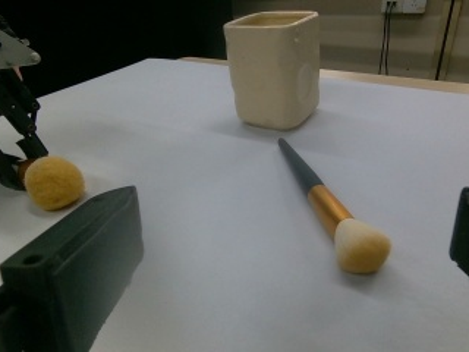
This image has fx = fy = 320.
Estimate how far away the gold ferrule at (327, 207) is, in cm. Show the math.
Physical size ≈ 1.6 cm
Endpoints: (319, 214), (337, 199)
Apparent size = √((337 - 319)² + (214 - 199)²) = 23 px
Depth = focal length × physical size / apparent size = 320 × 1.6 / 23 = 22.3 cm
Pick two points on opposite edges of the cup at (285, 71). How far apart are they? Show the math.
Physical size ≈ 9.5 cm
Endpoints: (230, 71), (318, 71)
Apparent size = 318 - 230 = 88 px
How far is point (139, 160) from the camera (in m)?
0.331
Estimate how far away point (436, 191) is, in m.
0.247
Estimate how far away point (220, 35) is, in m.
1.384
